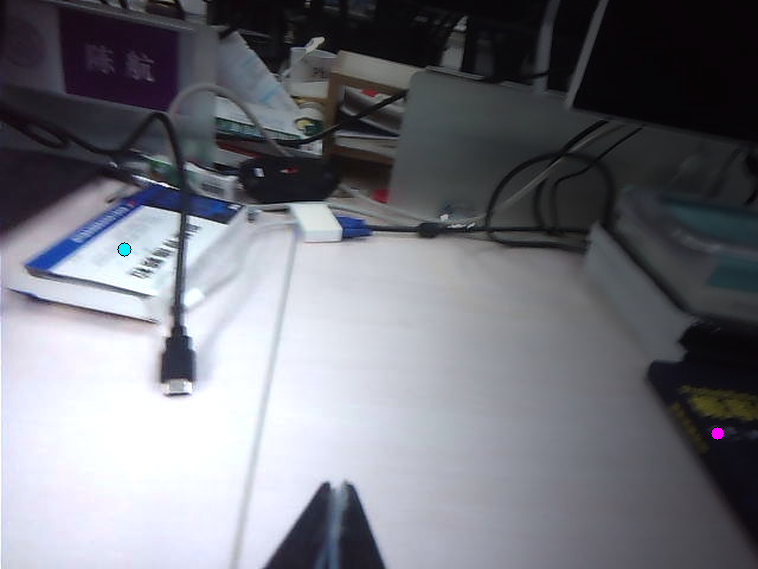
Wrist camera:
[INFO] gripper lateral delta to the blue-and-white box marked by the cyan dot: 19.7 cm to the left
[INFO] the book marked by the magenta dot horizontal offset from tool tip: 22.7 cm to the right
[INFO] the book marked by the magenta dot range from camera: 36.2 cm
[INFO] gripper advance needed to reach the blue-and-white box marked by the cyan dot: 31.1 cm
